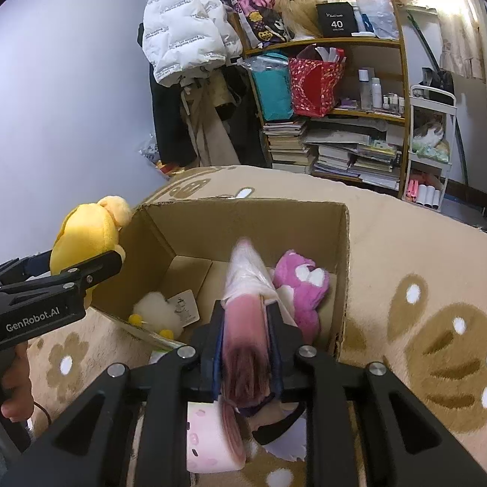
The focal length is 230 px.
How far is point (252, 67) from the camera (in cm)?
76.1
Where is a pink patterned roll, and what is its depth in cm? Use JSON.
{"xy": [208, 438], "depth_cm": 13.9}
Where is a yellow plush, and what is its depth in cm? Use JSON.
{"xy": [84, 240], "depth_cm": 14.9}
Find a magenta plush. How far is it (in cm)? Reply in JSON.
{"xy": [302, 289], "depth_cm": 20.7}
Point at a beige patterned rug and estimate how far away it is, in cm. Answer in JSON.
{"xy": [433, 262], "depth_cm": 24.0}
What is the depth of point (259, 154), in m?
1.184
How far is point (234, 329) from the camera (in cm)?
9.4
